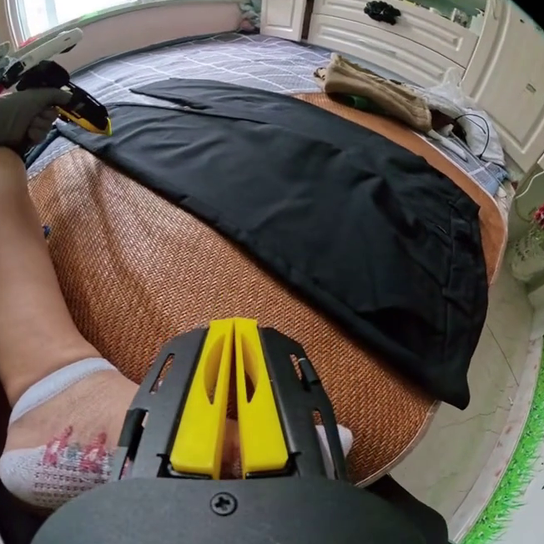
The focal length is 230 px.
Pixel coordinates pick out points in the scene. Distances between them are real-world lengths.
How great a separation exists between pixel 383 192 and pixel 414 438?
272mm

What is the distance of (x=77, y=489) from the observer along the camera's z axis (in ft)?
0.180

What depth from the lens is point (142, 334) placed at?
0.511ft

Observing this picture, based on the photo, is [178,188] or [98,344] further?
[178,188]

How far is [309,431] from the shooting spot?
0.059 meters

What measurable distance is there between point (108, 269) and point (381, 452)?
0.949 feet

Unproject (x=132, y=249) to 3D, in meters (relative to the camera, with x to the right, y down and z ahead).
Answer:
(-0.134, -0.027, 0.203)

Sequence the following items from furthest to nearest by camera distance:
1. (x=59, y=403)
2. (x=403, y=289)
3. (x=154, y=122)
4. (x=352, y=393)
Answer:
(x=154, y=122)
(x=403, y=289)
(x=352, y=393)
(x=59, y=403)

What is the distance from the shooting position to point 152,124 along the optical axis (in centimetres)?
37.3

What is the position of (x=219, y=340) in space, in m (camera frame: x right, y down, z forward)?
(-0.023, 0.029, 0.096)

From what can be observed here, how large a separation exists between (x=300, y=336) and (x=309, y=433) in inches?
4.87

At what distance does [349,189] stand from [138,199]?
0.256 meters

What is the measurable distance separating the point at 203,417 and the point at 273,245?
18.7cm

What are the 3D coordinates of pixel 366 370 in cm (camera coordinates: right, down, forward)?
(8.3, 7.8, 17.9)

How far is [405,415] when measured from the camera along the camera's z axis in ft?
0.532

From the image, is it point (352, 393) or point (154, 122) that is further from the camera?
point (154, 122)

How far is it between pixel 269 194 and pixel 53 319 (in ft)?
0.830

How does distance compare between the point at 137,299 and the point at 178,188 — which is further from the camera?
the point at 178,188

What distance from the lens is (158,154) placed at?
12.23 inches

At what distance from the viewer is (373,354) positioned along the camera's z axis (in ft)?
0.626

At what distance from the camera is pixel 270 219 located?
0.824 ft

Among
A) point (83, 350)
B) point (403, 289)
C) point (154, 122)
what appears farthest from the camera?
point (154, 122)

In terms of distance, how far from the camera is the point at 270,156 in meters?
0.324
